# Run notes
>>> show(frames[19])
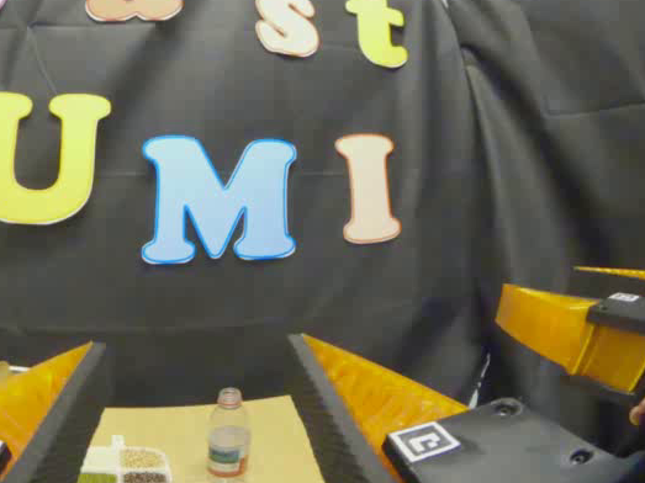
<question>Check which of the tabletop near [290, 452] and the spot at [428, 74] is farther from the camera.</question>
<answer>spot at [428, 74]</answer>
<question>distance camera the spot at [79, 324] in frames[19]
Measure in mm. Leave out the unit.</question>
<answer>737</answer>
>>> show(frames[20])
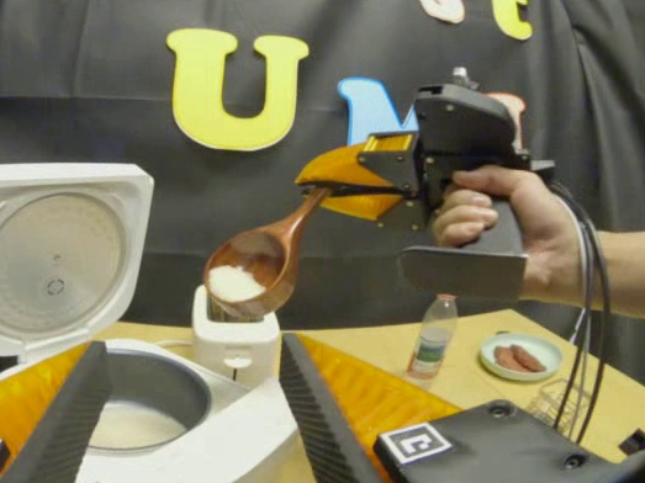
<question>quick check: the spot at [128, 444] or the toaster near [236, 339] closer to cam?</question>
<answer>spot at [128, 444]</answer>
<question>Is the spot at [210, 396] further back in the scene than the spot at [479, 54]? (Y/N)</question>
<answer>N</answer>
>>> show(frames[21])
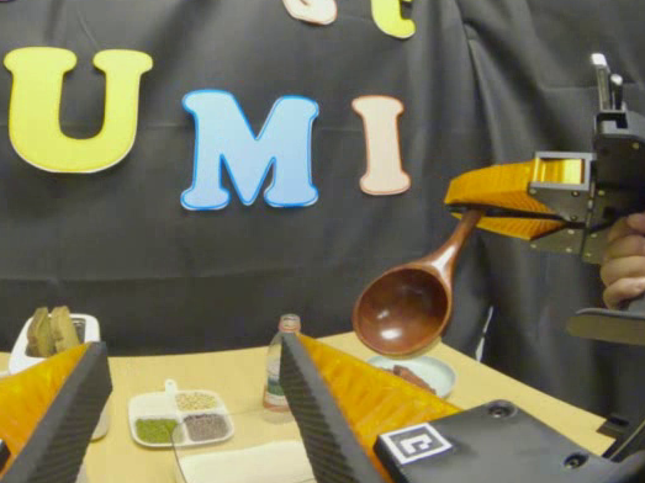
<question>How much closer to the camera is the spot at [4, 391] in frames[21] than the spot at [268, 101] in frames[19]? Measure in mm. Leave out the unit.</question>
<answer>787</answer>
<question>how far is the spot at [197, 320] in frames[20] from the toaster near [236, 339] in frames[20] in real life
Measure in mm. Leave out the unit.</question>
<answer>82</answer>
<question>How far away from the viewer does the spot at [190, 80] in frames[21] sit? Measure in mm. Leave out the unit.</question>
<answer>824</answer>
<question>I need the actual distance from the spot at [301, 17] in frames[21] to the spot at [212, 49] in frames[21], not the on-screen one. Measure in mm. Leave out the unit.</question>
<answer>286</answer>
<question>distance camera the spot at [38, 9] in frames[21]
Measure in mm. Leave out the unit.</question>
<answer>598</answer>
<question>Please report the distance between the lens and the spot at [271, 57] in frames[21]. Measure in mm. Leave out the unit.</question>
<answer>902</answer>
